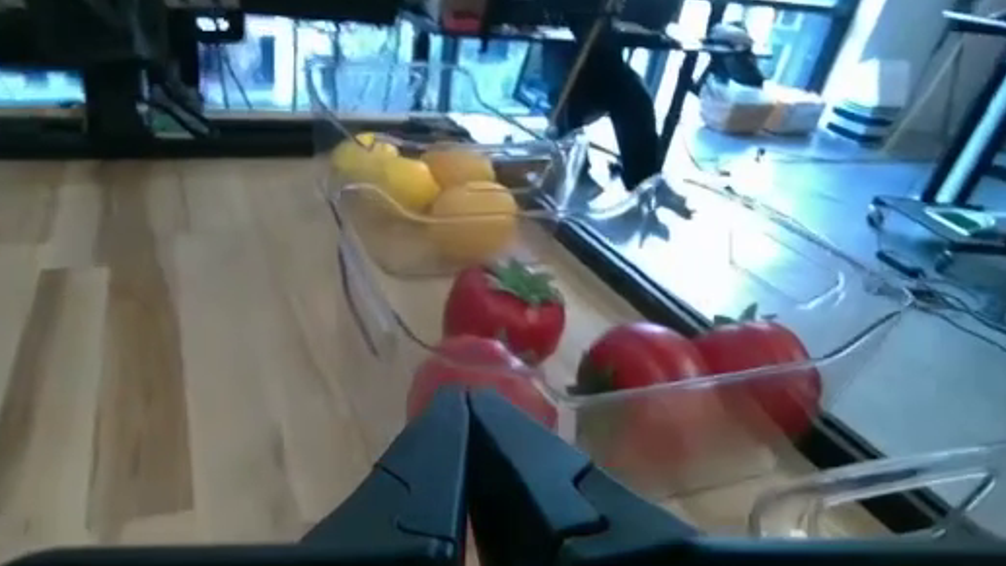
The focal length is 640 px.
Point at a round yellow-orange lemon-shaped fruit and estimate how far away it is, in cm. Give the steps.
Location: (473, 209)
Edge pixels: (431, 222), (516, 222)
Size in pixels = 516 - 431 = 85 px
Real size ≈ 6.8 cm
Distance = focal length * real size / size in pixels = 640 * 6.8 / 85 = 51.2 cm
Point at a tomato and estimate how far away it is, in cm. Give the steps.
Location: (504, 300)
Edge pixels: (452, 288), (563, 325)
Size in pixels = sqrt((563 - 452)^2 + (325 - 288)^2) = 117 px
Real size ≈ 6.5 cm
Distance = focal length * real size / size in pixels = 640 * 6.5 / 117 = 35.6 cm
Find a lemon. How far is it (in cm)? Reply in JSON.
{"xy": [360, 154], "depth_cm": 53.1}
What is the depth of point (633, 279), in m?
0.48
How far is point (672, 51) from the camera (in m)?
2.98
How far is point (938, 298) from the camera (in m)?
2.66
